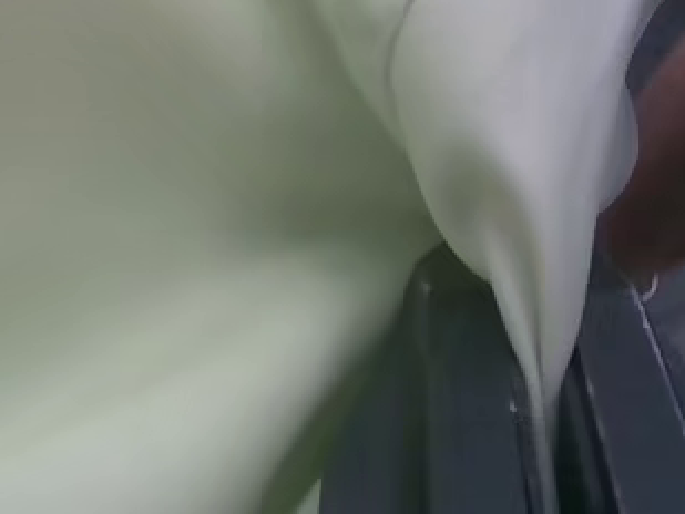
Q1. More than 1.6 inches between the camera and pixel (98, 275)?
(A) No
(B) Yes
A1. B

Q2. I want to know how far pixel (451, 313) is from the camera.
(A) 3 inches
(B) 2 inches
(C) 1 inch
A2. A

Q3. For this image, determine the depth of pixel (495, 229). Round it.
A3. 3 inches.

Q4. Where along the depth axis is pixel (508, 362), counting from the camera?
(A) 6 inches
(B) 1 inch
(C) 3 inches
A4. C

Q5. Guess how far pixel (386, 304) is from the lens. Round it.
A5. 3 inches.

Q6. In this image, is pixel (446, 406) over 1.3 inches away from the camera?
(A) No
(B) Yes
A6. B

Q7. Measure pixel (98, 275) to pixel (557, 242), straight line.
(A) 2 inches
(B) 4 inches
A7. A

